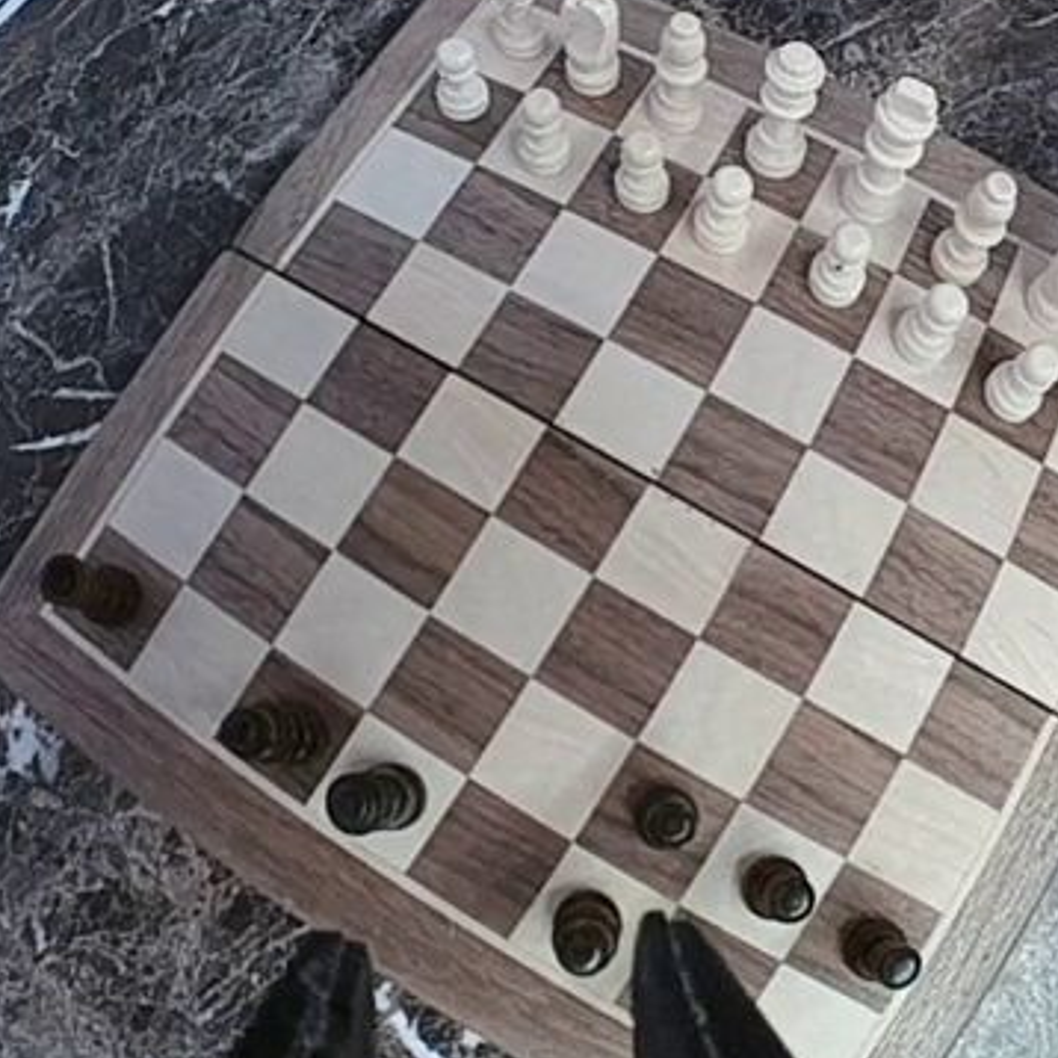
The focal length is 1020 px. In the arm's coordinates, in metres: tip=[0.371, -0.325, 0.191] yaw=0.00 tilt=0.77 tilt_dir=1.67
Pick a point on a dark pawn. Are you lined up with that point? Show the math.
Dark pawn: at (586, 929)
Spot straight below the gripper: (560, 859)
Offset right in the image ≈ 0.006 m
Offset up in the image ≈ -0.016 m
Image right, in the arm's axes = (cos(yaw), sin(yaw)) = (cos(0.00), sin(0.00)) = (1.000, 0.000)
Image up, in the arm's axes = (-sin(yaw), cos(yaw)) = (0.000, 1.000)
Move = offset right × image right + offset up × image up = 0.006 × (1.000, 0.000) + (-0.016) × (0.000, 1.000) = (0.006, -0.016) m
Target = tip + move = (0.371, -0.325) + (0.006, -0.016) = (0.377, -0.341) m
Length of the move = √(0.006² + (-0.016)²) = 0.017 m
Lined up (within 0.02 m)? 0.017 < 0.02, so yes
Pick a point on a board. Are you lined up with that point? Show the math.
Board: at (495, 474)
Spot straight below the gripper: (560, 859)
Offset right in the image ≈ -0.014 m
Offset up in the image ≈ 0.099 m
Image right, in the arm's axes = (cos(yaw), sin(yaw)) = (cos(0.00), sin(0.00)) = (1.000, 0.000)
Image up, in the arm's axes = (-sin(yaw), cos(yaw)) = (0.000, 1.000)
Move = offset right × image right + offset up × image up = -0.014 × (1.000, 0.000) + 0.099 × (0.000, 1.000) = (-0.014, 0.099) m
Target = tip + move = (0.371, -0.325) + (-0.014, 0.099) = (0.357, -0.226) m
Length of the move = √((-0.014)² + 0.099²) = 0.100 m
Lined up (within 0.02 m)? 0.100 ≥ 0.02, so no
